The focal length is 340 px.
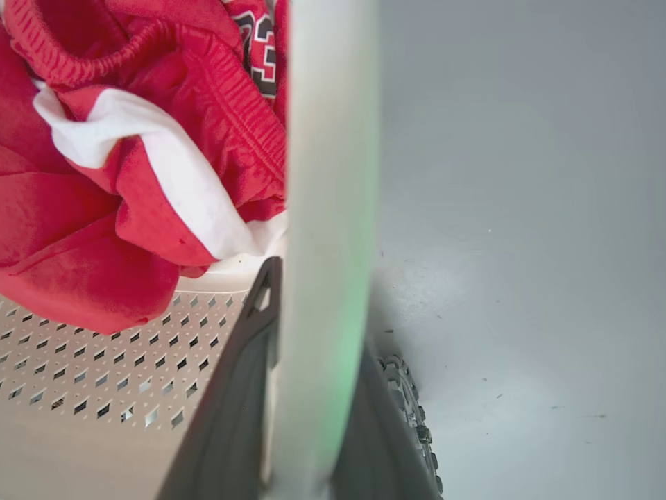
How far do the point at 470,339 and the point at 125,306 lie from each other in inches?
16.24

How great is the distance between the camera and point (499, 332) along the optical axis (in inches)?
17.49

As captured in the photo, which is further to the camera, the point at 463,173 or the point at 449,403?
the point at 449,403

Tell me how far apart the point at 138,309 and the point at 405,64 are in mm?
309

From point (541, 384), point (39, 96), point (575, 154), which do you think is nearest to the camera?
point (39, 96)

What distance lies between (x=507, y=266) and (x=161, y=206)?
0.382m

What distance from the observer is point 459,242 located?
404 millimetres

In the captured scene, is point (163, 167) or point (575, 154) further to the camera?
point (575, 154)

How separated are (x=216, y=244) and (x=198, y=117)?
0.189ft

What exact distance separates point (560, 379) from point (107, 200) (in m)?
0.538

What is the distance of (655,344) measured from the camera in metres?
0.431

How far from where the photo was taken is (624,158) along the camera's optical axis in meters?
0.347

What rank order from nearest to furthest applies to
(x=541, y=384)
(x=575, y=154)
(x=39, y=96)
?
(x=39, y=96)
(x=575, y=154)
(x=541, y=384)

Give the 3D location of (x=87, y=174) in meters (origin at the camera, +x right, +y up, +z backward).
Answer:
(-0.106, 0.033, -0.135)

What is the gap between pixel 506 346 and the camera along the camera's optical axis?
45.2cm

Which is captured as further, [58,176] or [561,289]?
[561,289]

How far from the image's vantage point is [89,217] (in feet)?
0.474

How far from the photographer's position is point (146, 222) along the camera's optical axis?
0.144 metres

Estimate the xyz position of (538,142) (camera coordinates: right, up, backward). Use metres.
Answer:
(0.192, 0.102, -0.344)

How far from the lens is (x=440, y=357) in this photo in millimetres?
469

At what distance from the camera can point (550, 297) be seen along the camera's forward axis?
0.420 metres

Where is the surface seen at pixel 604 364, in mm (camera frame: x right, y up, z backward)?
(330, -140, -450)

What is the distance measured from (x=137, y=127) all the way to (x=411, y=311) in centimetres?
38.4
